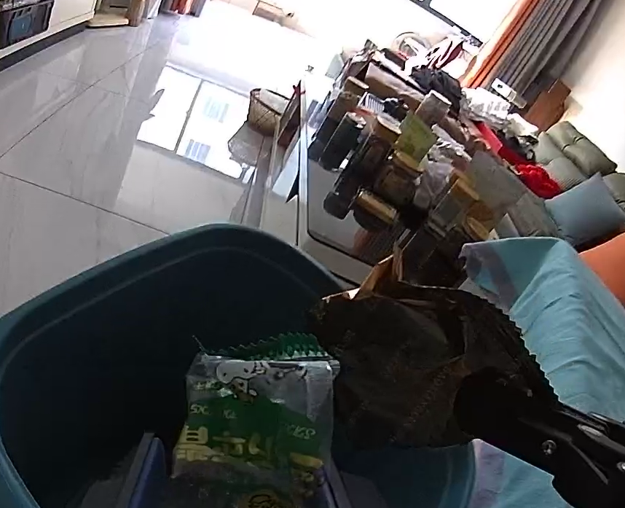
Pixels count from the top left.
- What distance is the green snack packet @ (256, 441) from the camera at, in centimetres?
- 10.2 cm
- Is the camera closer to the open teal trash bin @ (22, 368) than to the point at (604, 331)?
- yes
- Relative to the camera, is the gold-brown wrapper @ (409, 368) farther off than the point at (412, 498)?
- no
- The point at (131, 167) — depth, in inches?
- 56.0 in
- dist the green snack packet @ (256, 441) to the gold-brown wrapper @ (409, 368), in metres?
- 0.053 m
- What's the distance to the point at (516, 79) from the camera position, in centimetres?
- 337.9 cm
